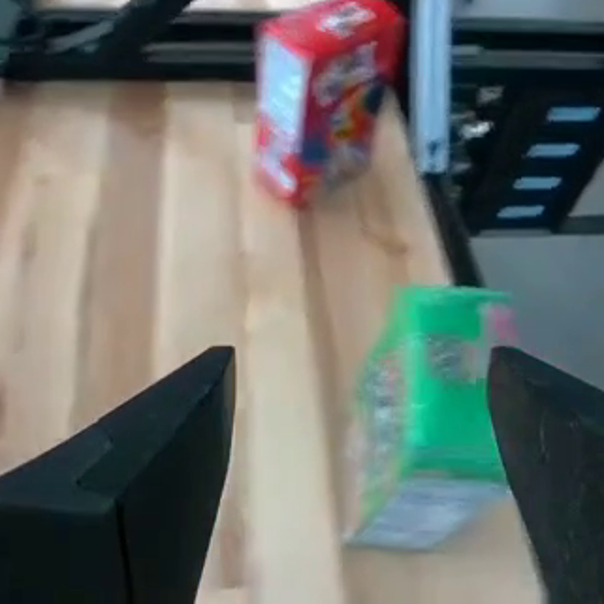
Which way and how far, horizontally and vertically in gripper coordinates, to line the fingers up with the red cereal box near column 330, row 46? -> left 2 mm, up 57 mm
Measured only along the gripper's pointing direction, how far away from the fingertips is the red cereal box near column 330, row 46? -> 259 mm
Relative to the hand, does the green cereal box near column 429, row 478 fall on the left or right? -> right
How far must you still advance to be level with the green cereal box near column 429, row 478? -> 77 mm
